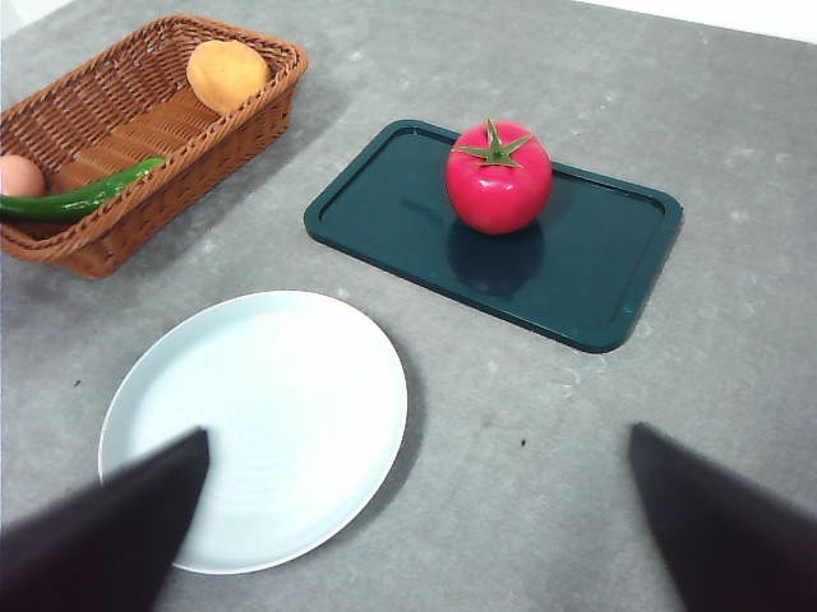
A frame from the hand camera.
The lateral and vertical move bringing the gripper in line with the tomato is 5 centimetres to the right and 1 centimetre up.
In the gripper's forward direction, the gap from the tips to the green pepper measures 35 centimetres.
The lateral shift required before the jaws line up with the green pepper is 27 centimetres to the left.
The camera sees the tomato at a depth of 40 centimetres.
